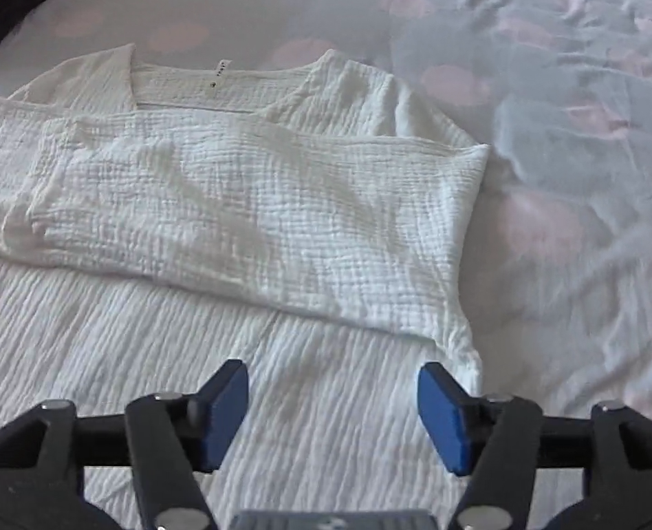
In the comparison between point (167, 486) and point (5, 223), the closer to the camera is point (167, 486).
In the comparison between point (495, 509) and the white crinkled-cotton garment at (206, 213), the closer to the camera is point (495, 509).
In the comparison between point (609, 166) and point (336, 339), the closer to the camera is point (336, 339).
